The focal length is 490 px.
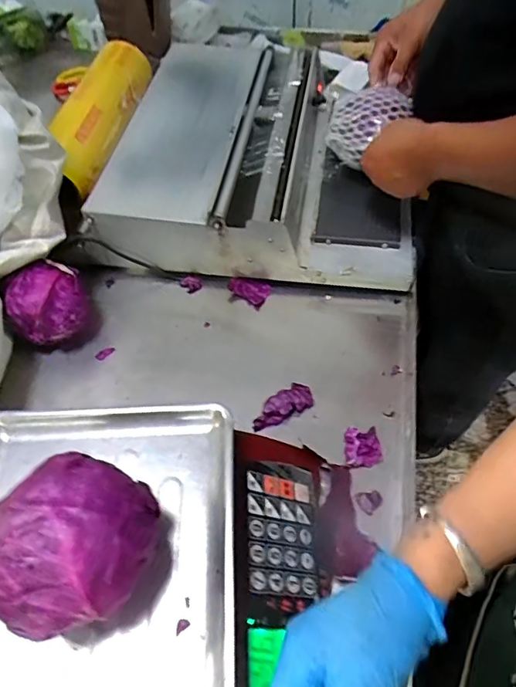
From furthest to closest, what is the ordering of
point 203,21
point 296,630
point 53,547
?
1. point 203,21
2. point 53,547
3. point 296,630

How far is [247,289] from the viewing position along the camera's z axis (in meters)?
0.711

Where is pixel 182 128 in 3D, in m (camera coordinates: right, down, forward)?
(-0.115, -0.329, 0.748)

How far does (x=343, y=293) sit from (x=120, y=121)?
0.438 metres

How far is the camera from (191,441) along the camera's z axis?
0.462 metres

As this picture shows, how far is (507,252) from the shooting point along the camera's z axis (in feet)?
2.300

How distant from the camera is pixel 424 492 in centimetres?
138.4

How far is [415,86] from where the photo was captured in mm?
721

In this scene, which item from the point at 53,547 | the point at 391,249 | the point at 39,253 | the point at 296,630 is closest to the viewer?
the point at 296,630

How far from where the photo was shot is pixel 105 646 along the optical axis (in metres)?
0.374

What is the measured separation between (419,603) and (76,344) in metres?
0.543

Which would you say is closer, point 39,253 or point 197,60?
point 39,253

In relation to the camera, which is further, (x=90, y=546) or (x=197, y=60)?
(x=197, y=60)

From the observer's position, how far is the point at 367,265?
67.6cm

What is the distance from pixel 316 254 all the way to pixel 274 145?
0.169 meters

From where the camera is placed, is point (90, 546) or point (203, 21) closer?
point (90, 546)

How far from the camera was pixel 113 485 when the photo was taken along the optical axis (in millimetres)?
357

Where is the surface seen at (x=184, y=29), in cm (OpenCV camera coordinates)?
(-14.8, -62.8, 97.9)

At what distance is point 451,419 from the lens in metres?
1.127

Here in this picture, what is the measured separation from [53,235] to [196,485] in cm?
38.6

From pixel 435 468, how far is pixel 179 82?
1.187 m

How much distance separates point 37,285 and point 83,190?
0.602ft

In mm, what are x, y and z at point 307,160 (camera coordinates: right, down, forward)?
(74, -274, 735)
